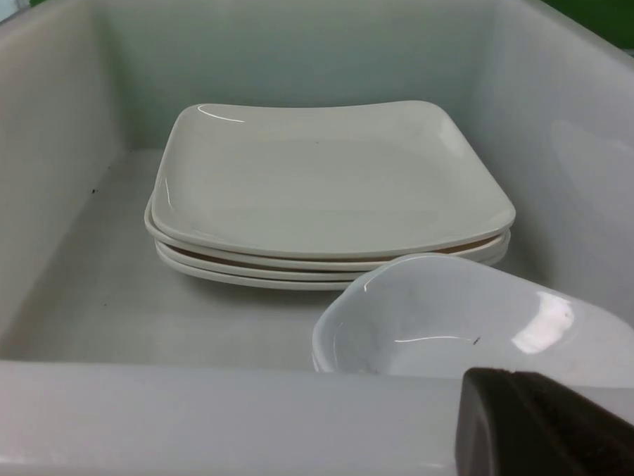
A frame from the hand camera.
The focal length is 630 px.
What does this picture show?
A pale bin holds a stack of white, rounded-corner square plates with another glossy white dish in front of them, and a dark object pokes in at the bottom edge.
Compute the depth of the top dish at (330, 182) in camera coordinates. Reply in plain English.
Somewhere near 475 mm.
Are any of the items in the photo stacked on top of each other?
Yes, they are.
Please report the distance between the lens and the big translucent white plastic bin at (269, 415). Reply in plain English.
130 mm, roughly.
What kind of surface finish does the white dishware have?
It has a smooth, glossy, plain finish that reflects the light.
In this picture, how far from the camera is point (64, 305)? Reply in plain English.
That's 384 mm.
What distance is point (96, 334) from the camera at? Reply in plain English.
I'd say 362 mm.
